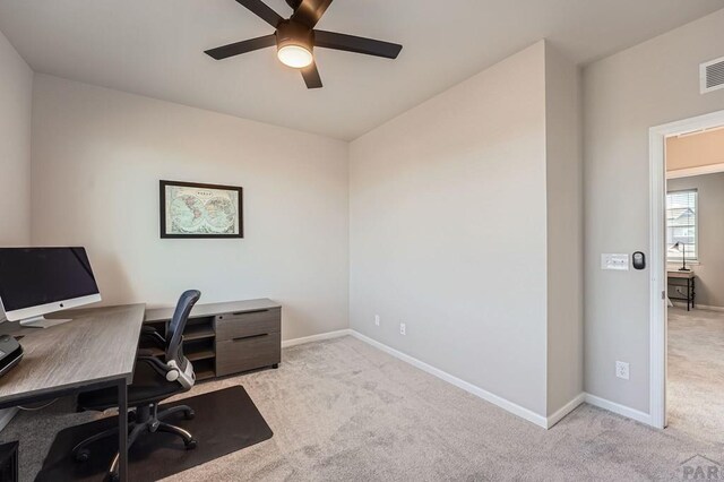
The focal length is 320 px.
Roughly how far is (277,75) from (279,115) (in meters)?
0.88

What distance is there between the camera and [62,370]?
136 centimetres

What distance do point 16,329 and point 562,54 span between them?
4.07 m

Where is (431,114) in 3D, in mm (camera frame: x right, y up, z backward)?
(673, 1219, -3098)

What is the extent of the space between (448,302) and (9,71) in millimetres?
3767

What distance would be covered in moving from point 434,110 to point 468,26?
1.00 m

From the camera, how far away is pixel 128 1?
6.09ft

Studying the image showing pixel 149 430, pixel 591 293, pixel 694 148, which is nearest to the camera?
pixel 149 430

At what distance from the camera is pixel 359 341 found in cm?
407

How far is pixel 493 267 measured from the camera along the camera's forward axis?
2543 millimetres

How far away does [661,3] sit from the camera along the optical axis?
1.86 m

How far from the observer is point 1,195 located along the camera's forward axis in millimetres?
2164

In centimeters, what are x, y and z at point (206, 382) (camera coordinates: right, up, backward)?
(-141, -129, -291)

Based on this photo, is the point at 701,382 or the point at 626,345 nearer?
the point at 626,345

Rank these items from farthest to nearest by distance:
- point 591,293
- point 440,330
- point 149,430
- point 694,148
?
point 694,148 > point 440,330 > point 591,293 > point 149,430

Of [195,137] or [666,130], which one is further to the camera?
[195,137]

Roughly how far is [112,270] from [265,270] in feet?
4.62

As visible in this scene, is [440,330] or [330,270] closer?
[440,330]

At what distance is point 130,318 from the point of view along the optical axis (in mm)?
2371

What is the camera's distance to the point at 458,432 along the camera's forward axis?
2.15m

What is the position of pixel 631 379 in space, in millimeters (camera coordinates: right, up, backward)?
(1936, -994, -2299)

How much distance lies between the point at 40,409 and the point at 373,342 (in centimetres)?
298

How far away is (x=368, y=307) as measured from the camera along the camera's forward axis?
13.2ft
